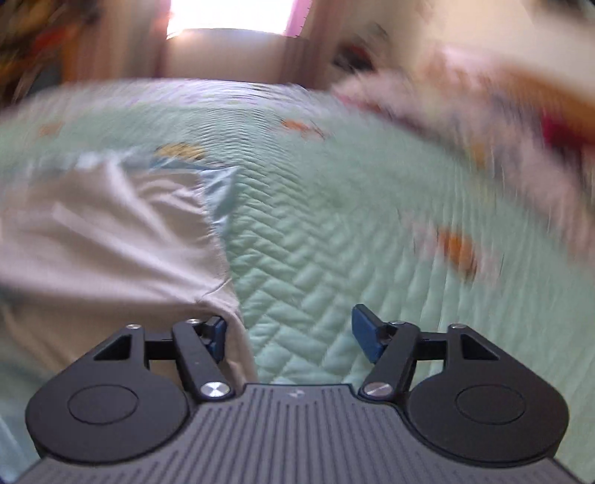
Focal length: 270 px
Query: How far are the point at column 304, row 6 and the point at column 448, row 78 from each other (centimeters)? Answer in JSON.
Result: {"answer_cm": 125.5}
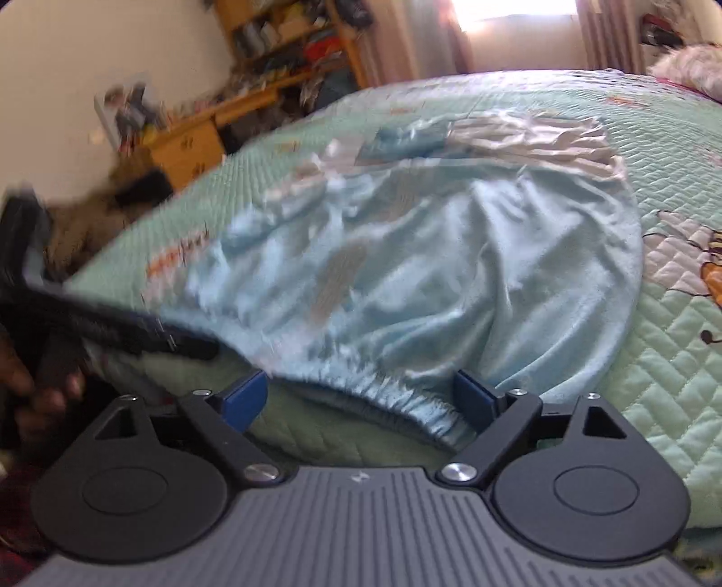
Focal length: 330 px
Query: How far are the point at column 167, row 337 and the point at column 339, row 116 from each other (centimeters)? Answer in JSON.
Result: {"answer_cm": 109.9}
